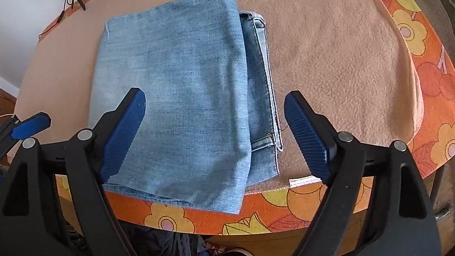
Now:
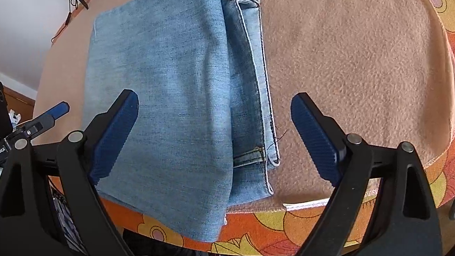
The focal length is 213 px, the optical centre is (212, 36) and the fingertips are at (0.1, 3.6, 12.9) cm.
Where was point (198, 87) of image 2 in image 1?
[222, 87]
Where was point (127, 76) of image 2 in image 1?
[149, 76]
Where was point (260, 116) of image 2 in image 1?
[270, 111]
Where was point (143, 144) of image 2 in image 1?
[166, 136]
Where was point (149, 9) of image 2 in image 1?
[171, 20]
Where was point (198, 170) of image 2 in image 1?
[220, 154]
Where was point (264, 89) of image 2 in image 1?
[271, 91]
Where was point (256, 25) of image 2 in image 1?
[263, 42]
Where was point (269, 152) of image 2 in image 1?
[276, 139]
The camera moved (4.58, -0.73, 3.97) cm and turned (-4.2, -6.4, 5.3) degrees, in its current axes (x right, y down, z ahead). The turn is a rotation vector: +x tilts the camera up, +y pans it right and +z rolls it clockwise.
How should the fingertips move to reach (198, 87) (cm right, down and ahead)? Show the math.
In image 1: (222, 87)
Lens distortion: small
With the camera's turn undone = (222, 87) rotated by (4.2, 6.4, -5.3) degrees = (250, 69)
Parallax in x = 250 - 198 = 52 px
Pixels from centre = 250 - 212 = 38 px
Depth = (focal length × move right - pixels from centre × move ahead) / parallax = (213 × 4.58 - 38 × 3.97) / 52 = (975.54 - 150.86) / 52 = 824.68 / 52 = 15.9 cm
Right of the camera = (x - centre x) × depth / focal length = (198 - 212) × 15.9 / 213 = -1.0 cm
Down from the camera = (y - centre y) × depth / focal length = (87 - 36) × 15.9 / 213 = 3.8 cm
From the fingertips = (right, down, depth) - fingertips = (-1.0, 3.8, 15.9) - (0.1, 3.6, 12.9) = (-1.1, 0.2, 3.0) cm
Is that point where the fingertips would close? no
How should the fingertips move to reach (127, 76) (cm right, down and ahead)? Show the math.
In image 1: (149, 76)
Lens distortion: small
With the camera's turn undone = (149, 76) rotated by (4.2, 6.4, -5.3) degrees = (178, 64)
Parallax in x = 178 - 127 = 51 px
Pixels from centre = 178 - 212 = -34 px
Depth = (focal length × move right - pixels from centre × move ahead) / parallax = (213 × 4.58 - (-34) × 3.97) / 51 = (975.54 - (-134.98)) / 51 = 1110.52 / 51 = 21.8 cm
Right of the camera ≈ -9.3 cm
Down from the camera ≈ 4.4 cm
From the fingertips = (right, down, depth) - fingertips = (-9.3, 4.4, 21.8) - (0.1, 3.6, 12.9) = (-9.4, 0.8, 8.9) cm
Is that point where the fingertips would close? no
